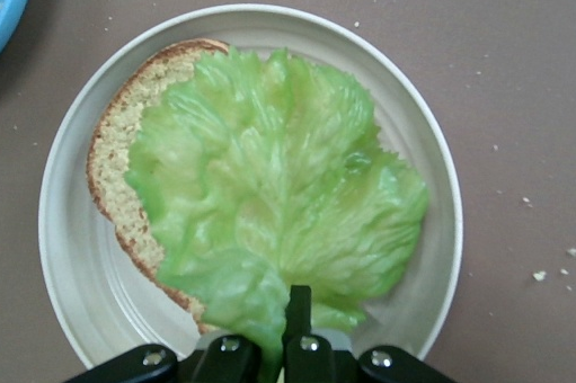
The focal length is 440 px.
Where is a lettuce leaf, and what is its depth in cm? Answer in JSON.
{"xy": [267, 184], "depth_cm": 13.9}
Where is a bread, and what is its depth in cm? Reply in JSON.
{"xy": [169, 65], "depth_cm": 20.5}
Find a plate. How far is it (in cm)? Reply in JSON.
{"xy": [112, 311], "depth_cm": 21.3}
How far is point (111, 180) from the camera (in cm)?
21.0
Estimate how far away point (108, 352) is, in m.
0.21
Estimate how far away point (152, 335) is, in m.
0.21
